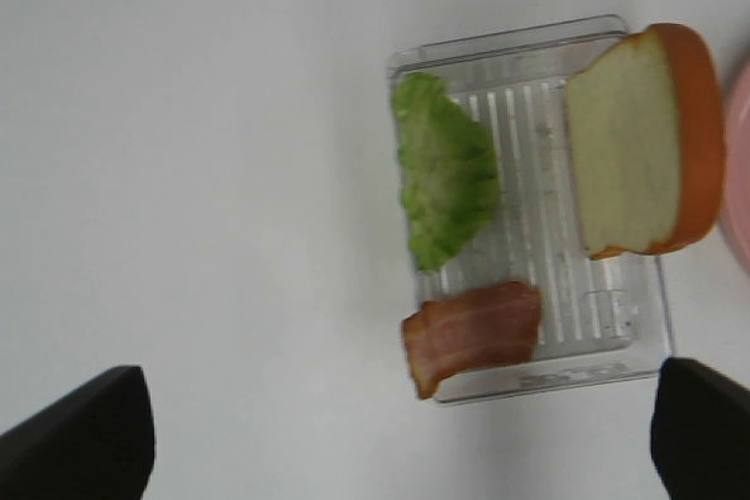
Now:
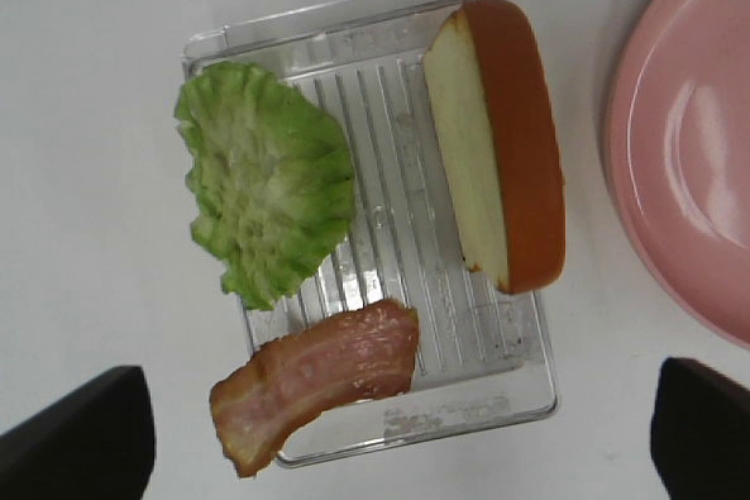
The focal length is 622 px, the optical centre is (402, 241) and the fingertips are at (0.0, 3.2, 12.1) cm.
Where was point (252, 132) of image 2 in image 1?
[425, 132]
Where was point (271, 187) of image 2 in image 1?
[432, 180]
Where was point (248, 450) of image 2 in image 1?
[424, 377]
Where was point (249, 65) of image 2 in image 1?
[435, 77]
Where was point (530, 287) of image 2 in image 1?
[682, 244]
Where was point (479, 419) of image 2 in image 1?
[603, 376]
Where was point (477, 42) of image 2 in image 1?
[668, 48]
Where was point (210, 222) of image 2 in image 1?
[410, 192]
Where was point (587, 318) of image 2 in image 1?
[687, 307]
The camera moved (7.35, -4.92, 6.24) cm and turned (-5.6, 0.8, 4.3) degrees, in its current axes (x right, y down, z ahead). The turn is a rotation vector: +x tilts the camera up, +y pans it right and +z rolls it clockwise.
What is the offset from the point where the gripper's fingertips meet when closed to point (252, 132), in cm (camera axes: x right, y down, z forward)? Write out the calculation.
Match in image 1: (425, 132)
Lens distortion: small
With the camera's turn undone = (425, 132) rotated by (5.6, -0.8, -4.3) degrees = (406, 67)
Parallax in x = 406 - 252 = 154 px
Pixels from centre = 406 - 402 = 4 px
Depth = (focal length × move right - pixels from centre × move ahead) / parallax = (622 × 7.35 - 4 × 6.24) / 154 = (4571.7 - 24.96) / 154 = 4546.74 / 154 = 29.5 cm
Right of the camera = (x - centre x) × depth / focal length = (252 - 402) × 29.5 / 622 = -7.1 cm
Down from the camera = (y - centre y) × depth / focal length = (132 - 241) × 29.5 / 622 = -5.2 cm
Offset = (right, down, depth) - fingertips = (-7.1, -5.2, 29.5) - (0.0, 3.2, 12.1) = (-7.1, -8.4, 17.4) cm
Is that point where the fingertips would close? no
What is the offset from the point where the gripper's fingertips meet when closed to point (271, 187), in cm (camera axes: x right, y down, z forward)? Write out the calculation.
Match in image 1: (432, 180)
Lens distortion: small
With the camera's turn undone = (432, 180) rotated by (5.6, -0.8, -4.3) degrees = (417, 116)
Parallax in x = 417 - 271 = 146 px
Pixels from centre = 417 - 402 = 15 px
Depth = (focal length × move right - pixels from centre × move ahead) / parallax = (622 × 7.35 - 15 × 6.24) / 146 = (4571.7 - 93.6) / 146 = 4478.1 / 146 = 30.7 cm
Right of the camera = (x - centre x) × depth / focal length = (271 - 402) × 30.7 / 622 = -6.5 cm
Down from the camera = (y - centre y) × depth / focal length = (187 - 241) × 30.7 / 622 = -2.7 cm
Offset = (right, down, depth) - fingertips = (-6.5, -2.7, 30.7) - (0.0, 3.2, 12.1) = (-6.5, -5.9, 18.6) cm
Is that point where the fingertips would close? no
